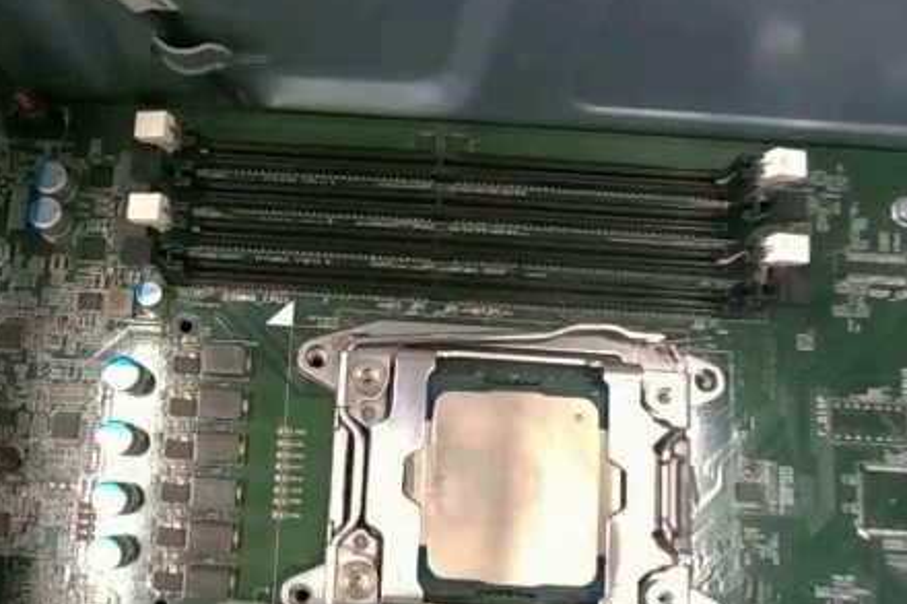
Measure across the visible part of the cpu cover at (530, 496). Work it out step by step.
True size: about 8.3 cm
Edges: (329, 494), (692, 498)
Size in pixels = sqrt((692 - 329)^2 + (498 - 494)^2) = 363 px
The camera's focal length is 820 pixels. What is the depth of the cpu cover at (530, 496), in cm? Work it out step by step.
Depth = focal length * true size / size in pixels = 820 * 8.3 / 363 = 18.7 cm
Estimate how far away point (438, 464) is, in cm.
18.6
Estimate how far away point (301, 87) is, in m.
0.20
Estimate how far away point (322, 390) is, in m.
0.20
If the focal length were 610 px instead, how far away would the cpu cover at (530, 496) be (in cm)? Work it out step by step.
Depth = focal length * true size / size in pixels = 610 * 8.3 / 363 = 13.9 cm
